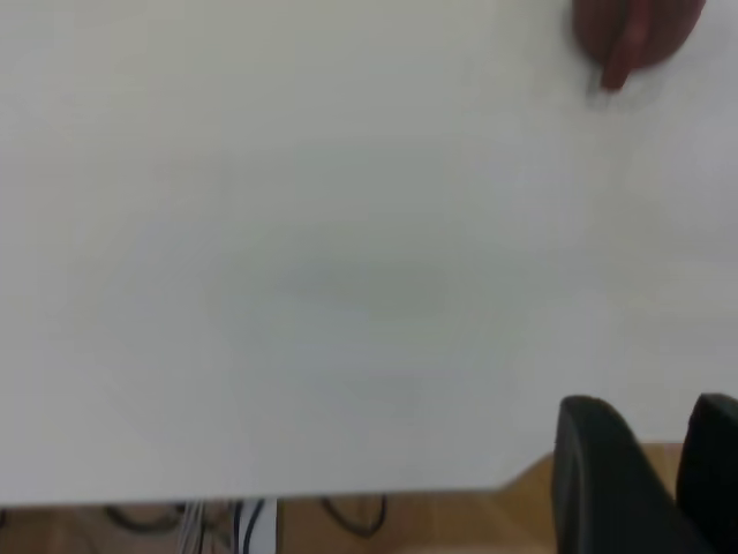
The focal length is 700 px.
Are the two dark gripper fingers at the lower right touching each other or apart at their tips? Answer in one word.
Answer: Apart
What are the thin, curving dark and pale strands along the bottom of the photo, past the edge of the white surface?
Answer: Cables
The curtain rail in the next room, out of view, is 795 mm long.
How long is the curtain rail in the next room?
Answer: 795 mm
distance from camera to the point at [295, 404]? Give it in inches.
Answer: about 18.4 inches
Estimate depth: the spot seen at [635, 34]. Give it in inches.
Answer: about 19.5 inches
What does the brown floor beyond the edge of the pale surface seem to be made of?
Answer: Wood or wood-look material
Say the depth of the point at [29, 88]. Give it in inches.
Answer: about 22.4 inches
